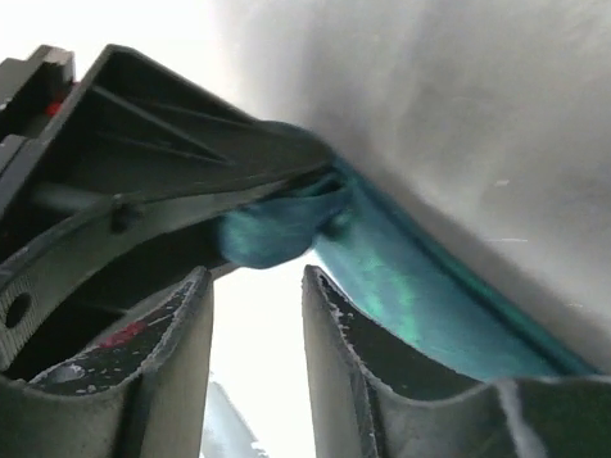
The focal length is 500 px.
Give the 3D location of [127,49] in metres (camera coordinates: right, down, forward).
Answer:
(-0.056, -0.057, 0.153)

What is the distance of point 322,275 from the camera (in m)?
0.135

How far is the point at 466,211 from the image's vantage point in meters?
0.141

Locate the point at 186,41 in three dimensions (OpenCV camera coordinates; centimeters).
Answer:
(-5.6, -8.9, 23.1)

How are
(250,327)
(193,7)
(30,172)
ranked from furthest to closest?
1. (250,327)
2. (193,7)
3. (30,172)

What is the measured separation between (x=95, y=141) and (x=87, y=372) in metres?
0.082

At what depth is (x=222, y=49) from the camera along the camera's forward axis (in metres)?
0.209

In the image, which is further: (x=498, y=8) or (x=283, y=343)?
(x=283, y=343)

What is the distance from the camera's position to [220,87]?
0.725ft

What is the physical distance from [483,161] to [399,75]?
34 millimetres

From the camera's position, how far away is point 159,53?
0.843 feet

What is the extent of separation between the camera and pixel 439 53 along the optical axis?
0.428ft

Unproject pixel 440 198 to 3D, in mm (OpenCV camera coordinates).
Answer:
(38, -9, 146)

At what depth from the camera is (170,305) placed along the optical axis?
0.109 m

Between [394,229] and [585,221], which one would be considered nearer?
[585,221]

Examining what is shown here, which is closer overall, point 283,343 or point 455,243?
point 455,243

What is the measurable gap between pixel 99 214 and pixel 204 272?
33mm

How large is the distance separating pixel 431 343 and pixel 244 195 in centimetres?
7.1

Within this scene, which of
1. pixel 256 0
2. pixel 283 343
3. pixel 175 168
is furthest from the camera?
pixel 283 343

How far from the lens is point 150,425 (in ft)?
0.213

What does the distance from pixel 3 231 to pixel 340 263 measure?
0.356 ft

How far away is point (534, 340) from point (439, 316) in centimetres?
2.6

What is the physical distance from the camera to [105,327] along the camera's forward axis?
0.149 meters
